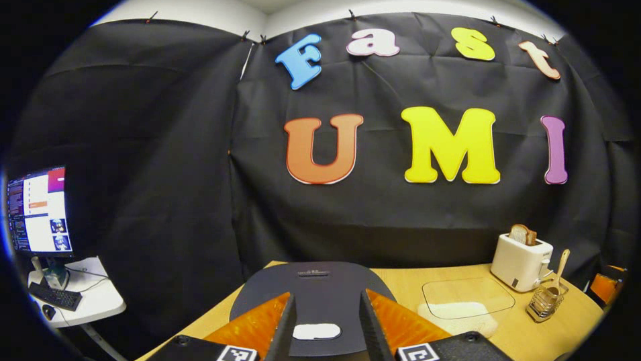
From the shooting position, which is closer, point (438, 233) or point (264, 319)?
point (264, 319)

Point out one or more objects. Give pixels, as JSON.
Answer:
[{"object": "wooden table", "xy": [530, 341]}, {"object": "pale button", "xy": [317, 330]}, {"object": "holder", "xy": [546, 301]}, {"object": "monitor", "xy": [37, 211]}, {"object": "keyboard", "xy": [56, 296]}]

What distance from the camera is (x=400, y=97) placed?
645 millimetres

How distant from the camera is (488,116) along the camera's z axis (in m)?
0.506

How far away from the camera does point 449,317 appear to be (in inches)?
11.81

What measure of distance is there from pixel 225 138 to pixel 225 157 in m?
0.101

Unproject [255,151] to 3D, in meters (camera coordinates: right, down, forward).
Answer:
(-0.269, -0.140, 0.849)

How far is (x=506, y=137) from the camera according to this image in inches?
18.90

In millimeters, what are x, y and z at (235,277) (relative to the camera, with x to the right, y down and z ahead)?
(-400, 492, 823)

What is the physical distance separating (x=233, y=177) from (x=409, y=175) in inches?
27.31

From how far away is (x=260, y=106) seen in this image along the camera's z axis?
887 mm

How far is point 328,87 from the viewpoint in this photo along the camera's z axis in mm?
782

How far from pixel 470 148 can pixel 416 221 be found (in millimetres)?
322

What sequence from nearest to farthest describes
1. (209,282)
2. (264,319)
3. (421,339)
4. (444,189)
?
(421,339) < (264,319) < (444,189) < (209,282)

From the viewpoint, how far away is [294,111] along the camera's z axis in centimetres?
83.5

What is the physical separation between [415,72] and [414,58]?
0.084m

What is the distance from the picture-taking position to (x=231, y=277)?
81.0 centimetres
